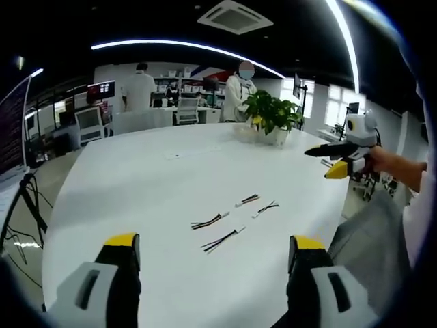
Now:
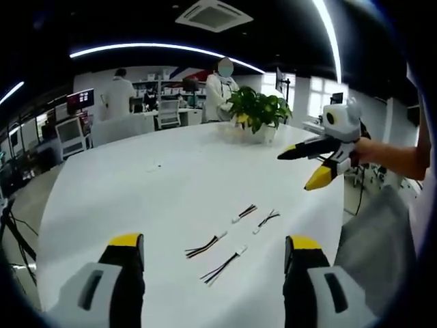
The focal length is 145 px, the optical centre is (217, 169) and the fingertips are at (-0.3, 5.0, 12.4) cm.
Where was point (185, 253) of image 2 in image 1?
[190, 225]
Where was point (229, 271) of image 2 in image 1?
[227, 244]
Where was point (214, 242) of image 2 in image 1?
[217, 219]
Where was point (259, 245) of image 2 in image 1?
[257, 227]
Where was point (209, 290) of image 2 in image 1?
[207, 257]
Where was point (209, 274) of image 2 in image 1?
[208, 244]
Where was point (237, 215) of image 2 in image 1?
[241, 201]
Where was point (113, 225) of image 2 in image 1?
[126, 202]
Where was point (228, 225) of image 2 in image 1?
[231, 208]
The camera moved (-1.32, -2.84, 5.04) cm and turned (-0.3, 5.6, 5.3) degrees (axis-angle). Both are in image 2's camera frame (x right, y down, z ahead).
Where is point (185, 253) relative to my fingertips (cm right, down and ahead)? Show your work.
Same point in image 1: (190, 225)
Lens distortion: too large to triangulate
Estimated depth ≈ 21.5 cm
Right of the camera ≈ -5.5 cm
Down from the camera ≈ 14.5 cm
From the fingertips = (right, down, depth) − fingertips = (-5.5, 14.5, 21.5) − (-0.3, 5.0, 12.4) = (-5.2, 9.5, 9.1) cm
Between the fingers? no
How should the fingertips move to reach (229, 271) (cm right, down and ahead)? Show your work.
Same point in image 1: (227, 244)
Lens distortion: too large to triangulate
Estimated depth ≈ 18.8 cm
Right of the camera ≈ 2.0 cm
Down from the camera ≈ 16.2 cm
From the fingertips = (right, down, depth) − fingertips = (2.0, 16.2, 18.8) − (-0.3, 5.0, 12.4) = (2.3, 11.2, 6.4) cm
Between the fingers? no
